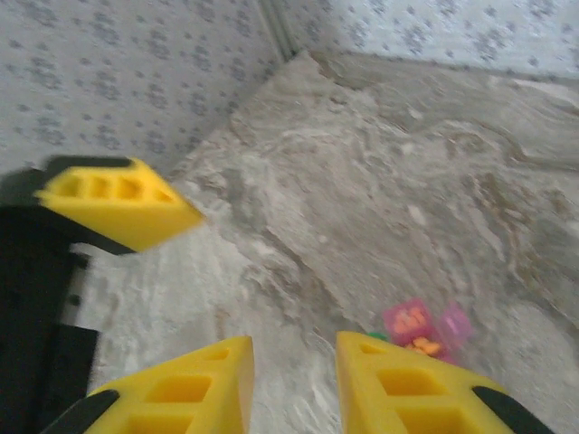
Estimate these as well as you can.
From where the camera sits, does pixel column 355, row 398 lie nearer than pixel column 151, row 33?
yes
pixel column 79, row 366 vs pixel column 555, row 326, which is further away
pixel column 555, row 326
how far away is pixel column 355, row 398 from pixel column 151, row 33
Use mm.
687mm
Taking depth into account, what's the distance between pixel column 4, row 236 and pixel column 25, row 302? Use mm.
30mm
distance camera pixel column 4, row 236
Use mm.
147mm
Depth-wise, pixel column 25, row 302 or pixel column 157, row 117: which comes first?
pixel column 25, row 302
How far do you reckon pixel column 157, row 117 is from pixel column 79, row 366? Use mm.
582mm
